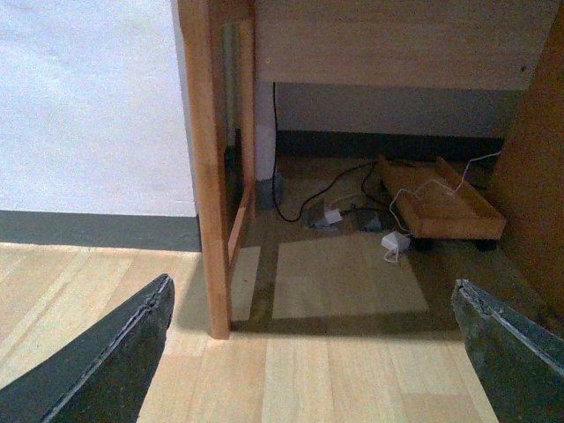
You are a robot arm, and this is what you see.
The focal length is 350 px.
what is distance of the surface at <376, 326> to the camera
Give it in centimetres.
approximately 74.4 centimetres

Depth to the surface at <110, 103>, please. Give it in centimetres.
approximately 82.4 centimetres

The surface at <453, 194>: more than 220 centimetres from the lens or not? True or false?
false

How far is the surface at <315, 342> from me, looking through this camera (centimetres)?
approximately 70.8 centimetres

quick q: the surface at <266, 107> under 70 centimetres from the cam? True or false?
false

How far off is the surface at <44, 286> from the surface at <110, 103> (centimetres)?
approximately 46.3 centimetres

